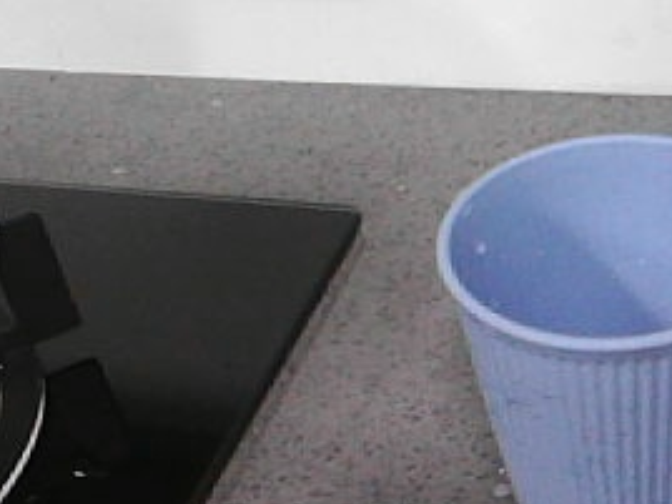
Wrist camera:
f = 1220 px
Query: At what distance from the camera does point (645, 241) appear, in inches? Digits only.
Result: 12.7
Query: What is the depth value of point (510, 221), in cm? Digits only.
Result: 31.5
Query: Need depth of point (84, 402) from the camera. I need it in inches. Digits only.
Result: 16.8
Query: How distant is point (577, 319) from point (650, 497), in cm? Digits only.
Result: 6.4
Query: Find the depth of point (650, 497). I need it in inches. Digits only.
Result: 11.4
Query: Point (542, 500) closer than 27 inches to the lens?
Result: yes
